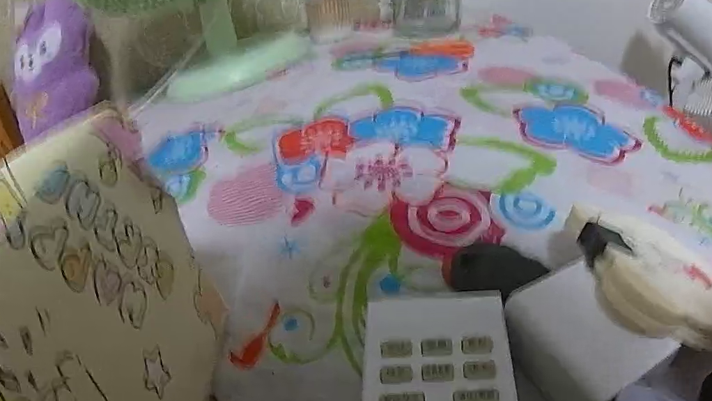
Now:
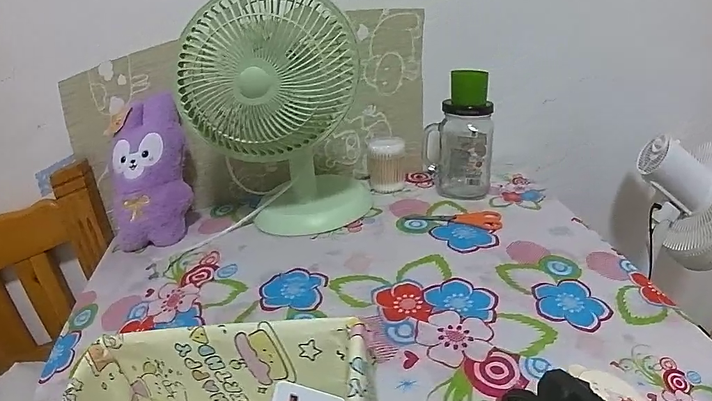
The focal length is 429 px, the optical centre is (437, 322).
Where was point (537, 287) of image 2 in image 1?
[522, 110]
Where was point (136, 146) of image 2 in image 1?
[35, 45]
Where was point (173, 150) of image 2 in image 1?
[72, 37]
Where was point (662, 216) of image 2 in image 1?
[683, 74]
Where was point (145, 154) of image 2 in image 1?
[44, 50]
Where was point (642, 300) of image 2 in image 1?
[681, 135]
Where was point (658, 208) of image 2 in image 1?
[677, 65]
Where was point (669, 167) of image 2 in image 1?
[688, 15]
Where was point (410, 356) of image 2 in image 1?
[303, 206]
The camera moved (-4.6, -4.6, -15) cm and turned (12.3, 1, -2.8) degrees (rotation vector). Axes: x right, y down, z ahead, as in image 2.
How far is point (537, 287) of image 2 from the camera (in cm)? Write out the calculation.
Same point in image 1: (522, 110)
Lens distortion: too large to triangulate
Depth by eye ≈ 44.3 cm
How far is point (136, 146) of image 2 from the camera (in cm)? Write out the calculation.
Same point in image 1: (35, 45)
Lens distortion: too large to triangulate
Depth by eye ≈ 45.6 cm
